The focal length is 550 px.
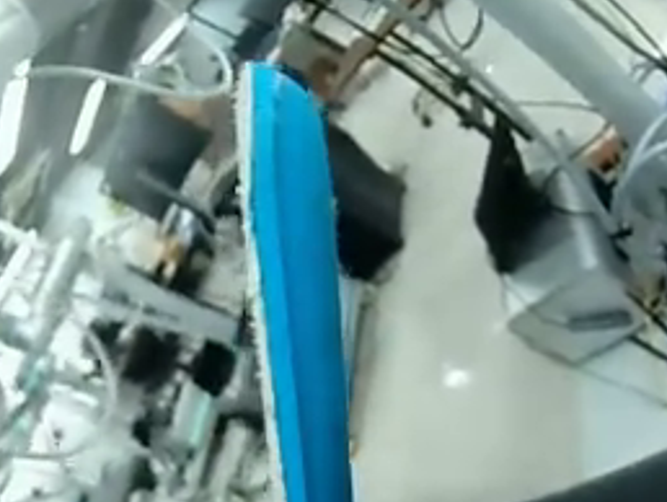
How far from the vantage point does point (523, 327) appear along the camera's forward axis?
938mm

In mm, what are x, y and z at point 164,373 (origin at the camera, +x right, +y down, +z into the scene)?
(-1197, 846, 3660)

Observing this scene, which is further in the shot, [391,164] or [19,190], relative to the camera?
[19,190]

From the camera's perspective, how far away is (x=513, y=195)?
0.952m

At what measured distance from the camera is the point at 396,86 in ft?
10.756

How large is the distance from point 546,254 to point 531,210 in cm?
12.0

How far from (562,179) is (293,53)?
12.237ft

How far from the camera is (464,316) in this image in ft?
5.248

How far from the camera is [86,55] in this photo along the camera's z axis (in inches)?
211.42

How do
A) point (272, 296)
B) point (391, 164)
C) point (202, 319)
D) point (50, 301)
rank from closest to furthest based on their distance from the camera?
point (272, 296) < point (50, 301) < point (202, 319) < point (391, 164)

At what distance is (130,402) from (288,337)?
156.24 inches

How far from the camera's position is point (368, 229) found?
7.090ft

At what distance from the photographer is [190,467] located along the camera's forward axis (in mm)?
3115

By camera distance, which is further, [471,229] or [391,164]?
[391,164]

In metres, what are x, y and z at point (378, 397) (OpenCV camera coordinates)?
(0.154, 0.488, 1.787)

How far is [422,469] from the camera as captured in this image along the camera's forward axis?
1.386 meters

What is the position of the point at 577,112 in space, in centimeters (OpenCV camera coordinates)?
(75.4, -45.2, 155.5)

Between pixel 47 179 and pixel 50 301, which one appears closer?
pixel 50 301

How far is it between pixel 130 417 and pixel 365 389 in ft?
7.957

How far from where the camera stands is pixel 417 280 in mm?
1957

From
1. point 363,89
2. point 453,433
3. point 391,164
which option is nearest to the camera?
point 453,433

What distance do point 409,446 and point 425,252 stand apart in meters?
0.767

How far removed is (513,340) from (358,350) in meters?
0.797
